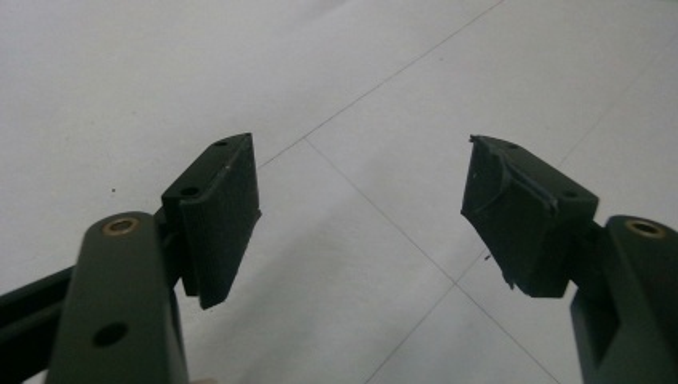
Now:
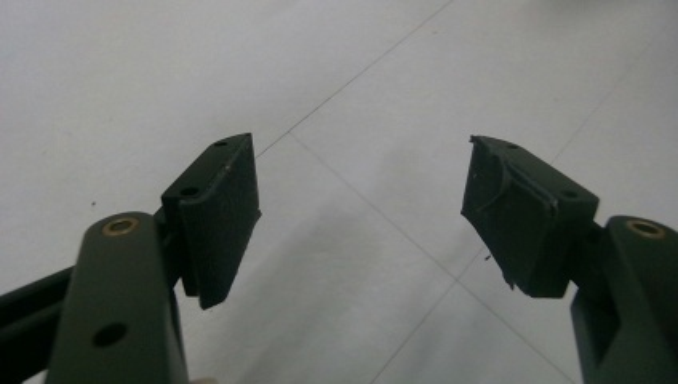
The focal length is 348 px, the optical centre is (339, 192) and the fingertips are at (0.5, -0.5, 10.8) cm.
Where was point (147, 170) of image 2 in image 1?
[167, 163]
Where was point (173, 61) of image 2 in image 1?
[197, 63]
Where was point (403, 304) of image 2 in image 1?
[404, 304]
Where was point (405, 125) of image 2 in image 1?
[413, 139]
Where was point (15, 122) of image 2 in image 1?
[39, 107]
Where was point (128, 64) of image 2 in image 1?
[153, 62]
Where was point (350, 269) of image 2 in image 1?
[357, 268]
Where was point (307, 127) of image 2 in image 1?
[322, 134]
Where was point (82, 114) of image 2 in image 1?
[106, 105]
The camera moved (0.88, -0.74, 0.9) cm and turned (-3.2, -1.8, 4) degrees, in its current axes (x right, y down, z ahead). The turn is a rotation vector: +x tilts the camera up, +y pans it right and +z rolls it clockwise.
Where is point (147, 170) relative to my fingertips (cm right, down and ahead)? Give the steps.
Match in image 1: (167, 163)
Lens distortion: small
With the camera's turn undone = (167, 163) rotated by (3.2, 1.8, -4) degrees = (177, 156)
Shift in x = 177 - 147 = 30 px
Pixels from centre = 177 - 339 = -162 px
Depth = (focal length * move right - pixels from centre * move ahead) / shift = (348 * 0.88 - (-162) * 0.9) / 30 = (306.24 - (-145.8)) / 30 = 452.04 / 30 = 15.1 cm
Right of the camera = (x - centre x) * depth / focal length = (147 - 339) * 15.1 / 348 = -8.3 cm
Down from the camera = (y - centre y) * depth / focal length = (170 - 192) * 15.1 / 348 = -1.0 cm
Offset = (right, down, depth) - fingertips = (-8.3, -1.0, 15.1) - (0.5, -0.5, 10.8) = (-8.8, -0.5, 4.3) cm
Between the fingers? no
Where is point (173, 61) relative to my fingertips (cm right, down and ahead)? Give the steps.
Match in image 1: (197, 63)
Lens distortion: small
With the camera's turn undone = (197, 63) rotated by (3.2, 1.8, -4) degrees = (197, 52)
Shift in x = 197 - 173 = 24 px
Pixels from centre = 197 - 339 = -142 px
Depth = (focal length * move right - pixels from centre * move ahead) / shift = (348 * 0.88 - (-142) * 0.9) / 24 = (306.24 - (-127.8)) / 24 = 434.04 / 24 = 18.1 cm
Right of the camera = (x - centre x) * depth / focal length = (173 - 339) * 18.1 / 348 = -8.6 cm
Down from the camera = (y - centre y) * depth / focal length = (61 - 192) * 18.1 / 348 = -6.8 cm
Offset = (right, down, depth) - fingertips = (-8.6, -6.8, 18.1) - (0.5, -0.5, 10.8) = (-9.1, -6.3, 7.3) cm
Between the fingers? no
